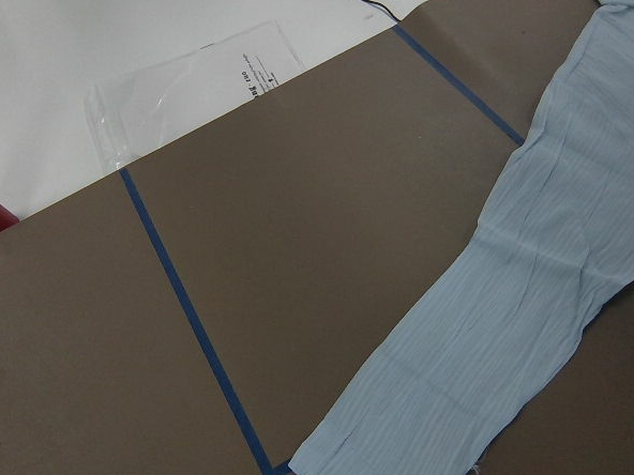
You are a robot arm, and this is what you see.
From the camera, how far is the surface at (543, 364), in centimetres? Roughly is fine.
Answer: Maybe 44cm.
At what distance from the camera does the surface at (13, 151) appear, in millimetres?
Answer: Roughly 801mm from the viewpoint.
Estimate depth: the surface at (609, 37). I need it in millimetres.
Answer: Estimated at 607mm.
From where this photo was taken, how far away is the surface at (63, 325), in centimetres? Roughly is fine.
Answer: Around 52cm.
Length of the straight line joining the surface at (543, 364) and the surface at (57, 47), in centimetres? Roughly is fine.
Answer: Estimated: 94cm.
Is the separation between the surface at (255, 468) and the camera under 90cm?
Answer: Yes
